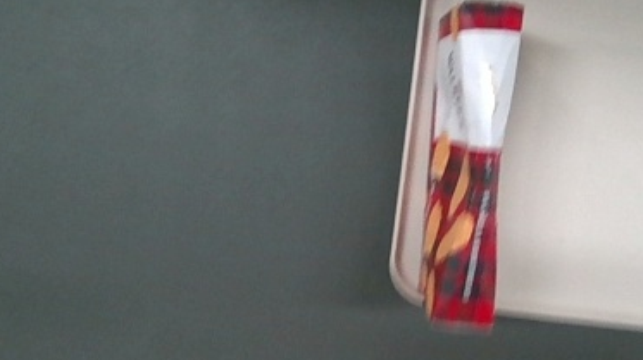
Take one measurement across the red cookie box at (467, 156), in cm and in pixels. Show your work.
True size ≈ 20.7 cm
Edge pixels: (452, 322), (483, 0)
Apparent size = √((483 - 452)² + (322 - 0)²) = 323 px
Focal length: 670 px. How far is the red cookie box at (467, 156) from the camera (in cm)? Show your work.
Depth = focal length · true size / apparent size = 670 · 20.7 / 323 = 42.9 cm
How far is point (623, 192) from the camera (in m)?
0.528
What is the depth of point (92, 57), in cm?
51.7
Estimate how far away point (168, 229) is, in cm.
53.7
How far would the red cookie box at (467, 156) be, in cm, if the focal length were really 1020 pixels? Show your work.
Depth = focal length · true size / apparent size = 1020 · 20.7 / 323 = 65.4 cm
